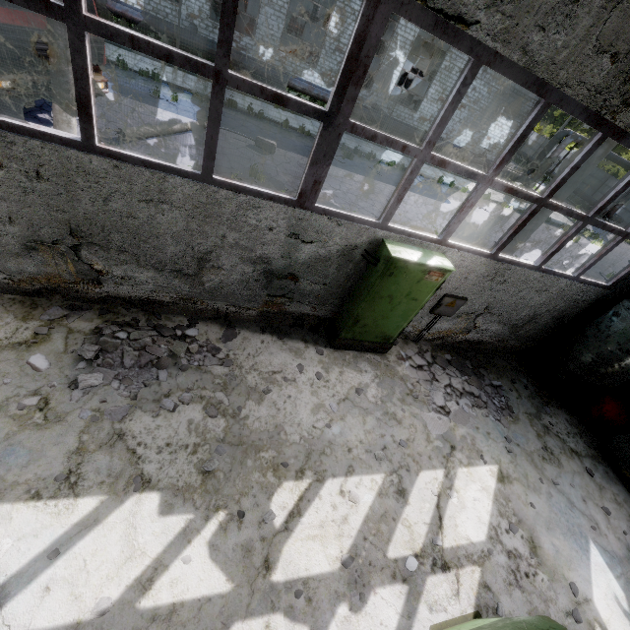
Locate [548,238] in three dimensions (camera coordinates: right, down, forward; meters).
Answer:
(15.31, -5.00, 20.62)

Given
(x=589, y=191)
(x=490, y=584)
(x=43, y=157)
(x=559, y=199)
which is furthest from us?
(x=589, y=191)

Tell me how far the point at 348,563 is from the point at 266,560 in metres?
1.10

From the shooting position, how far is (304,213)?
4.75 meters

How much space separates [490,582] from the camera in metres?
4.61

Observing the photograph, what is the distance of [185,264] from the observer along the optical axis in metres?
5.06

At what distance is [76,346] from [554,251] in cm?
879

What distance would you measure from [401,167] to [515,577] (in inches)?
749

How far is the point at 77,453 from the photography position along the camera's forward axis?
388 cm

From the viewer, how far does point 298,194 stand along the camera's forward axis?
4.55 meters

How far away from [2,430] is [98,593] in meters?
2.19

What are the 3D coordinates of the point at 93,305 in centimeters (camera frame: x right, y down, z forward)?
(-375, -16, 532)

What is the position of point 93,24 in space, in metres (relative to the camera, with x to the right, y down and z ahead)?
(-2.09, -2.74, 2.96)

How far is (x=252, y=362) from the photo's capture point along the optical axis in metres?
5.70

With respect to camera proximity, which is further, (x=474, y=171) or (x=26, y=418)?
(x=474, y=171)

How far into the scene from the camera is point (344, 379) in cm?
621

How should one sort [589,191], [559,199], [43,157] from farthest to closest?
[589,191] > [559,199] > [43,157]

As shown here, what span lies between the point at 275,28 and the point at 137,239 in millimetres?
23944

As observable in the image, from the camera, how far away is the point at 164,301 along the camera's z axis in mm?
5570

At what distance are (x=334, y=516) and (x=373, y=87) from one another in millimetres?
28560

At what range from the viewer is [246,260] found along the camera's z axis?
521cm

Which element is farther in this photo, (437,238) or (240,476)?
(437,238)
